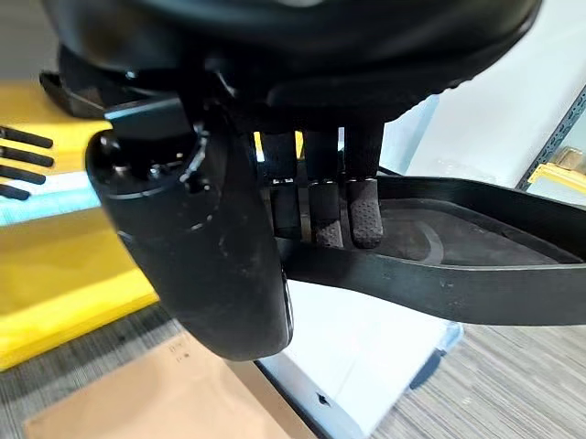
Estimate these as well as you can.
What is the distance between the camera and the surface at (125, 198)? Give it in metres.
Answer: about 0.052 metres
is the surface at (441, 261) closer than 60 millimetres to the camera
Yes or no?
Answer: no
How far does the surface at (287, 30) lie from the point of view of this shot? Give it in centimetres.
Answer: about 4.3 centimetres
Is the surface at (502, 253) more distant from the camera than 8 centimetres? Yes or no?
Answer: yes
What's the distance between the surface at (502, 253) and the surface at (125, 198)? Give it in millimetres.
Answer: about 163 millimetres
